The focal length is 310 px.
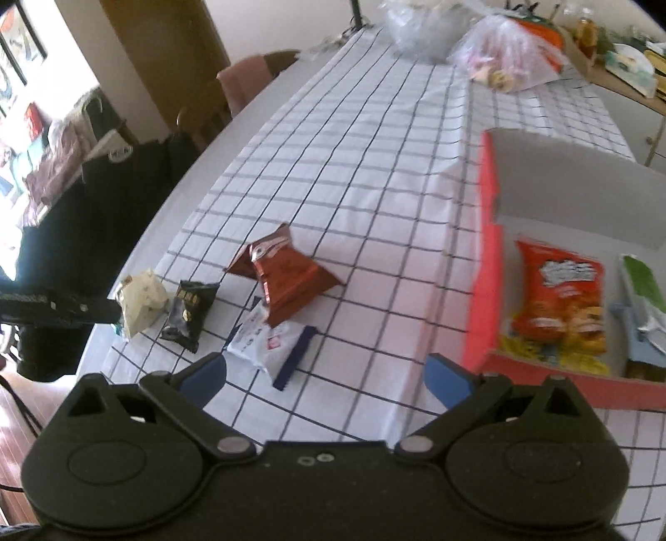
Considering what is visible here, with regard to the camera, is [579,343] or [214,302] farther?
[214,302]

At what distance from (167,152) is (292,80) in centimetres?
37.5

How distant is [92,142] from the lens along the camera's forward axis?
131.5 cm

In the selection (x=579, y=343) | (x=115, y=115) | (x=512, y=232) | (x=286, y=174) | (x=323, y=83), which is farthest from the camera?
(x=115, y=115)

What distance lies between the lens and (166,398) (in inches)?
2.72

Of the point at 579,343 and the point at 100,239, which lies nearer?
the point at 579,343

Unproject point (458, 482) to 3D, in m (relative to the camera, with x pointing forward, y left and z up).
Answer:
(0.043, -0.023, -0.035)

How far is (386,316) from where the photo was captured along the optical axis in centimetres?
27.3

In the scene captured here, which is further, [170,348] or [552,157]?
[170,348]

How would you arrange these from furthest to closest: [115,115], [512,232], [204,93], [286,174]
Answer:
[115,115]
[204,93]
[286,174]
[512,232]

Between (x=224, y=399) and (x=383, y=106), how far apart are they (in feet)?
1.626

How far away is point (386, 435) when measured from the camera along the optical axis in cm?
22.0

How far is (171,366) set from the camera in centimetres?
29.4

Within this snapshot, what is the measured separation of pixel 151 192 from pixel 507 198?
752mm

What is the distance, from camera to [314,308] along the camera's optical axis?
294 millimetres

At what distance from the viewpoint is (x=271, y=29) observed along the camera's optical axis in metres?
0.866

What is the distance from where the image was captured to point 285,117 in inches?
19.91

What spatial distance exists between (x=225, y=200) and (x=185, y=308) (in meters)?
0.189

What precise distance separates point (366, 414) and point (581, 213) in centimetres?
30.5

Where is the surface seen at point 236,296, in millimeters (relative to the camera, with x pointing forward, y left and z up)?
(323, 97, -14)

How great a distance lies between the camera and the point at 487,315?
165 mm

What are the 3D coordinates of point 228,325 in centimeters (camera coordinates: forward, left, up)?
(30.6, 10.1, -4.4)

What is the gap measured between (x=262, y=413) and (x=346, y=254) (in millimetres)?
176
